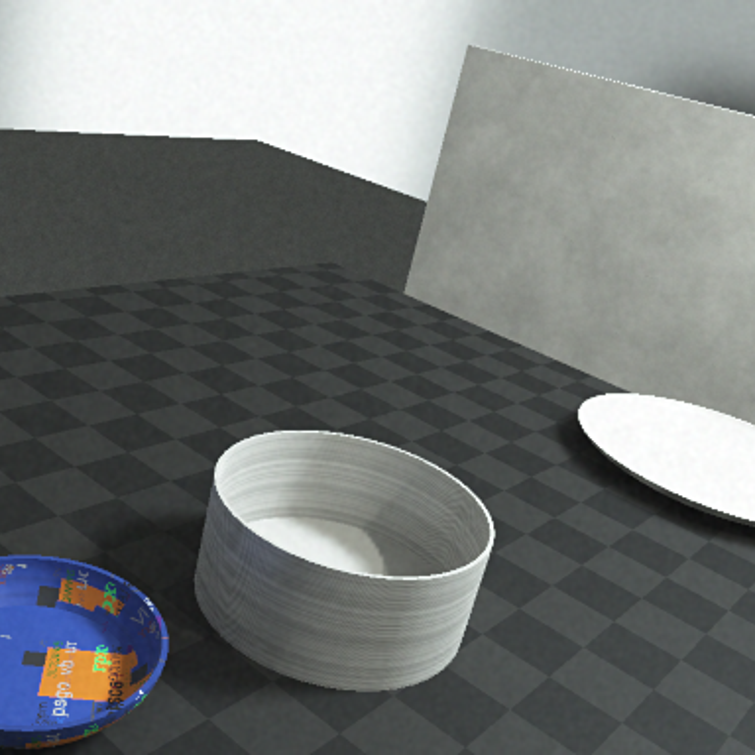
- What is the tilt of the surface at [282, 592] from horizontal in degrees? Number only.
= 90
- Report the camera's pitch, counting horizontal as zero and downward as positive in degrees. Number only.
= 20
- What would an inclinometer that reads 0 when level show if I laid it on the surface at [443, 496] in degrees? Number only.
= 90
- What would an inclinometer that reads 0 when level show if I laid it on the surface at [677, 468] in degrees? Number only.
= 0
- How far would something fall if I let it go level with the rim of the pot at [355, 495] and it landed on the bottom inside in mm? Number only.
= 48
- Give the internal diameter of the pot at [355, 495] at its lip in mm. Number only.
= 119
